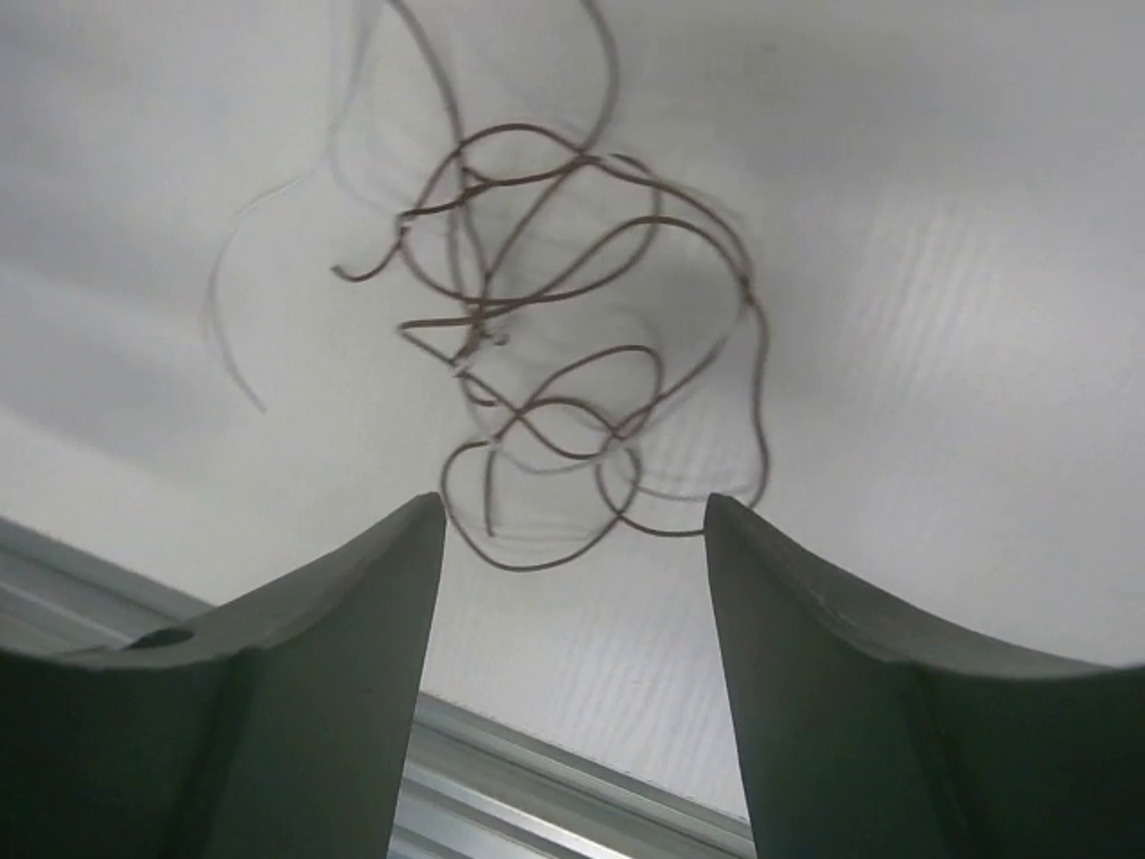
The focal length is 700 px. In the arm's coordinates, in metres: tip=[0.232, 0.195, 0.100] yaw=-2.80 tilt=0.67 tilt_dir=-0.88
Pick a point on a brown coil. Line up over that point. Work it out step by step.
Brown coil: at (478, 305)
Going straight down, the gripper lands at: (655, 417)
Offset right in the image ≈ -0.063 m
Offset up in the image ≈ 0.036 m
Image right, in the arm's axes = (cos(yaw), sin(yaw)) = (cos(-2.80), sin(-2.80)) = (-0.942, -0.335)
Image up, in the arm's axes = (-sin(yaw), cos(yaw)) = (0.335, -0.942)
Move = offset right · image right + offset up · image up = -0.063 · (-0.942, -0.335) + 0.036 · (0.335, -0.942) = (0.071, -0.013) m
New position = tip + move = (0.232, 0.195) + (0.071, -0.013) = (0.303, 0.182) m
Length of the move = √(0.071² + (-0.013)²) = 0.072 m
Lined up to begin with (within 0.02 m)? 0.072 ≥ 0.02, so no
